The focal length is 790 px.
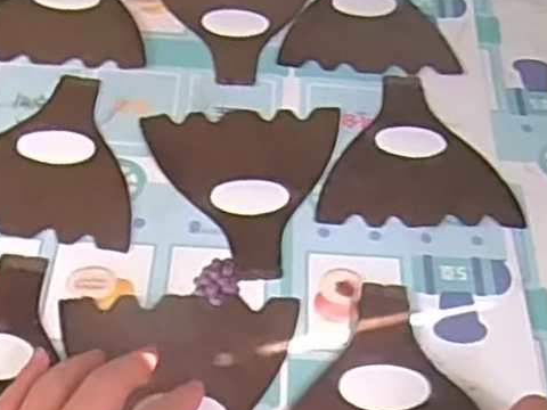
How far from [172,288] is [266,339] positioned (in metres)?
0.07

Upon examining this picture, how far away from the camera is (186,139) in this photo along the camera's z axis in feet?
1.79

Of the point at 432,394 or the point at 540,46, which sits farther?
the point at 540,46

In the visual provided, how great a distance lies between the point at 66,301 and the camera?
47.0cm

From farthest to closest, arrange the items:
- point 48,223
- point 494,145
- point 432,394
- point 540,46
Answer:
point 540,46, point 494,145, point 48,223, point 432,394

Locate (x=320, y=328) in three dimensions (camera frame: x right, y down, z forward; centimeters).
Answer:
(2.8, 7.3, 46.9)

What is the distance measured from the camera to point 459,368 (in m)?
0.46

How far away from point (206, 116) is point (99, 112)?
0.242 feet

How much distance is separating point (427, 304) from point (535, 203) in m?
0.12

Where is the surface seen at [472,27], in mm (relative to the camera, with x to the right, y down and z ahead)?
(158, -141, 623)

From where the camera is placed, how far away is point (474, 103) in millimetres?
578

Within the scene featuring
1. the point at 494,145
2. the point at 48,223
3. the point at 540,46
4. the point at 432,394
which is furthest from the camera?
the point at 540,46

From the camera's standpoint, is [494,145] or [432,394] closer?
[432,394]

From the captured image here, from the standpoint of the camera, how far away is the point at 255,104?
56.3 cm

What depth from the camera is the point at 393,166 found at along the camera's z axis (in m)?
0.54

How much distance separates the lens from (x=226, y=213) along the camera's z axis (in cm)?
51.1

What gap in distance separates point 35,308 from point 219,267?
0.11 m

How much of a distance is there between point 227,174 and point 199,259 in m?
0.07

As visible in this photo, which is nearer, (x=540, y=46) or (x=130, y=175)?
(x=130, y=175)

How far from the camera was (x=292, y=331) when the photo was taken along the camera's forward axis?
466 mm

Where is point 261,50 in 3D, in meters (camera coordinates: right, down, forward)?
(-0.009, -0.116, 0.595)

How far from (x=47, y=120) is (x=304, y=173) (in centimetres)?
18.0

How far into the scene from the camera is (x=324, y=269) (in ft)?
1.61
